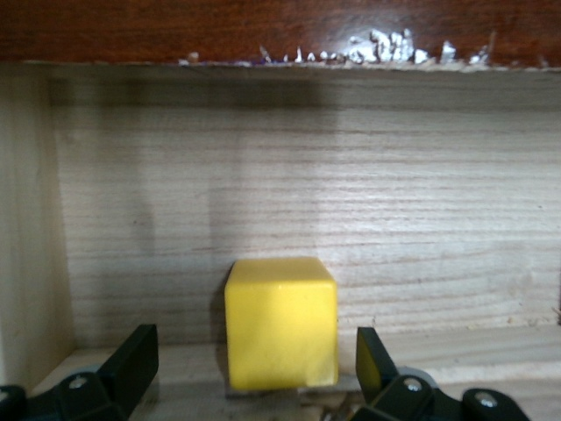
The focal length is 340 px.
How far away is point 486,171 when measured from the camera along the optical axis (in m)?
0.203

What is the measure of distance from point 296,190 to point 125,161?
0.098 meters

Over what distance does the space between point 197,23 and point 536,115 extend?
0.205m

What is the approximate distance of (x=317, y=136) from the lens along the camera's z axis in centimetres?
19.5

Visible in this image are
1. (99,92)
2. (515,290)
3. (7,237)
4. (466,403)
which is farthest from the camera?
(515,290)

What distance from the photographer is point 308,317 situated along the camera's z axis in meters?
0.156

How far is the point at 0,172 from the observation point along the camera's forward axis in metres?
0.147

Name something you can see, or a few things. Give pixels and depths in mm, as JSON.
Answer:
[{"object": "block", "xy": [280, 333], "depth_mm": 156}]

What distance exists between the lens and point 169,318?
19.7 cm

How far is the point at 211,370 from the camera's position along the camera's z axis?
0.590 ft

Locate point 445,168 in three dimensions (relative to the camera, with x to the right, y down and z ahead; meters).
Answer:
(0.097, -0.026, 0.201)

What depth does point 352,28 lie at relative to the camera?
10.1 cm

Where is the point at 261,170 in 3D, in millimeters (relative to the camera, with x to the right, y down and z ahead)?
(-12, -24, 194)

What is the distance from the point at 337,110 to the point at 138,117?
112 mm

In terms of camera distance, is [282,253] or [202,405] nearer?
[202,405]

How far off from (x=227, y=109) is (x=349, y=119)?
0.229 ft

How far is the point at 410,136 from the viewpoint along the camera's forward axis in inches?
7.79

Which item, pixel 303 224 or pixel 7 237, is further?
pixel 303 224
